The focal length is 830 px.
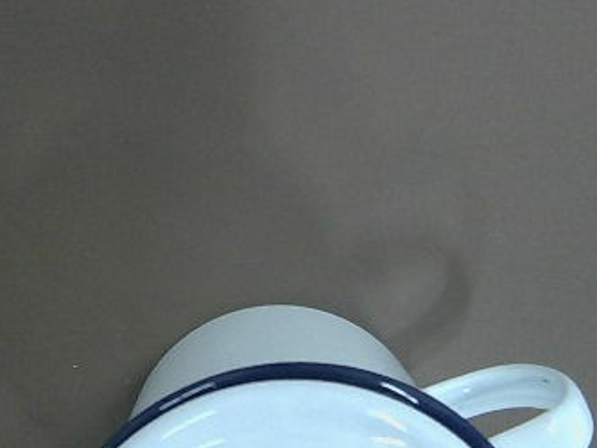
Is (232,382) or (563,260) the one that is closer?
(232,382)

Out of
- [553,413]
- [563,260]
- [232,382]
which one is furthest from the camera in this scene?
[563,260]

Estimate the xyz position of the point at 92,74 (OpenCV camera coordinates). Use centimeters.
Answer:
(-6.5, -4.7, 25.8)

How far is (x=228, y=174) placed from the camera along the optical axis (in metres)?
0.265

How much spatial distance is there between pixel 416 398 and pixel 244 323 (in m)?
0.090

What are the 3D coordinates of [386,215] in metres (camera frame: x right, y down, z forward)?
(0.028, -0.003, 0.270)

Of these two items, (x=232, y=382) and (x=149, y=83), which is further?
(x=149, y=83)

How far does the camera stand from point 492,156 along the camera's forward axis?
271 millimetres

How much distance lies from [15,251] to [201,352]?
7.1cm

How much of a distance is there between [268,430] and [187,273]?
0.107 metres

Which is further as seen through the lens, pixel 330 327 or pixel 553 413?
pixel 330 327

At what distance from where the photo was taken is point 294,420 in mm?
167

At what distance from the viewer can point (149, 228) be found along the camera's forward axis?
26.4 cm

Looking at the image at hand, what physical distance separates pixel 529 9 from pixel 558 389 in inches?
4.64

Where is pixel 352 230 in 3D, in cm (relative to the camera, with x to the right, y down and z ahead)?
(1.7, 0.2, 27.0)

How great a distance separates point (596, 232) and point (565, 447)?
87 millimetres

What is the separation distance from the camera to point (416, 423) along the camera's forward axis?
0.562 feet

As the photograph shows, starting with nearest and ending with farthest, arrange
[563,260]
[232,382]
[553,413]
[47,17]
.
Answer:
[232,382] → [553,413] → [47,17] → [563,260]

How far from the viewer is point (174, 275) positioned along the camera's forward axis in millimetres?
267

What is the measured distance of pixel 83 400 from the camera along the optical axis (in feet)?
0.879

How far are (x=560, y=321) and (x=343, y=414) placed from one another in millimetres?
134

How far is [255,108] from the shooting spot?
0.263m

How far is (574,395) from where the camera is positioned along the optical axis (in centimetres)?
22.2
